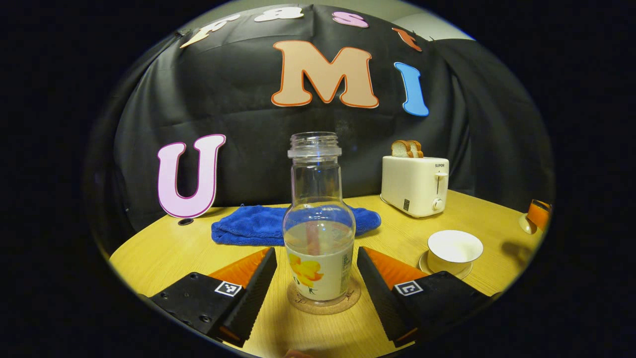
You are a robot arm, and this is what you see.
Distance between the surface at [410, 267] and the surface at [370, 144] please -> around 48.4 cm
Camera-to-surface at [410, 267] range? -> around 8.8 cm
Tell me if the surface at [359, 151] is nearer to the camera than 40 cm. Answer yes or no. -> no
